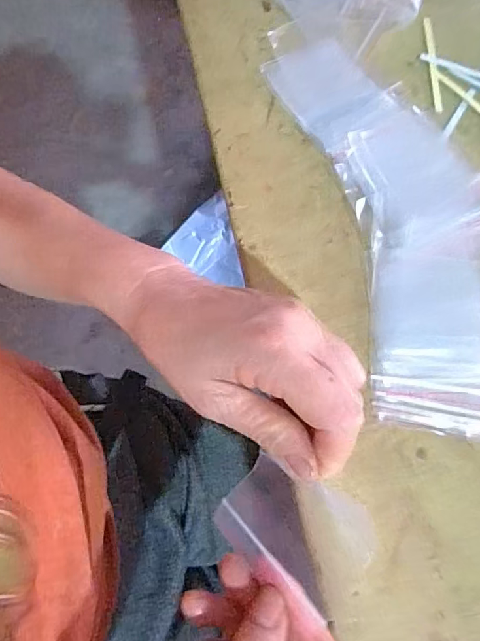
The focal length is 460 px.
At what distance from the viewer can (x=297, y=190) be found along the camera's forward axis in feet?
1.12

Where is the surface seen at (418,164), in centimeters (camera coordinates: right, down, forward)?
(13.2, -11.5, 34.2)

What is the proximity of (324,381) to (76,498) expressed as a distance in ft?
0.63

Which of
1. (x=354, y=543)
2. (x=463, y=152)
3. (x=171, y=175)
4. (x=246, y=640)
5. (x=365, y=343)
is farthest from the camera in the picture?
(x=171, y=175)

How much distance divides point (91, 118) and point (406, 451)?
1.33 m

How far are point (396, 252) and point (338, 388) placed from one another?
16.1 cm

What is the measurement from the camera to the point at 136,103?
130.2cm

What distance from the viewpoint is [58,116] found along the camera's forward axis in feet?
4.31

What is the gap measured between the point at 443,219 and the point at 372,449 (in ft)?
0.55

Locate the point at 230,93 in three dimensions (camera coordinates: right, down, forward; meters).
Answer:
(-0.008, -0.182, 0.367)

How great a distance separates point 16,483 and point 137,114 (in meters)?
1.26

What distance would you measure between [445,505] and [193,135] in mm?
1150

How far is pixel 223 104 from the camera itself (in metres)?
0.36

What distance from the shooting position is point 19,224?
0.937 feet

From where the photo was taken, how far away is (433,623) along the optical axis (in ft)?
0.84

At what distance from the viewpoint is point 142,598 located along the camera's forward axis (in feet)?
1.29

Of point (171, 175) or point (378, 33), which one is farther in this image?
point (171, 175)

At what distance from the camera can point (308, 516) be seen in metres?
0.27

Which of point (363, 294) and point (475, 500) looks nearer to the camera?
point (475, 500)

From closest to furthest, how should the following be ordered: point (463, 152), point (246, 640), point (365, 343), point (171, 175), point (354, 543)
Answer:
point (246, 640), point (354, 543), point (365, 343), point (463, 152), point (171, 175)

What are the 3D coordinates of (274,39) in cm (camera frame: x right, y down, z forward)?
(2.9, -23.2, 37.6)

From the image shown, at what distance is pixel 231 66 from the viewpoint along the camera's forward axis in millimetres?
375

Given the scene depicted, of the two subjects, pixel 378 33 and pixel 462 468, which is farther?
pixel 378 33
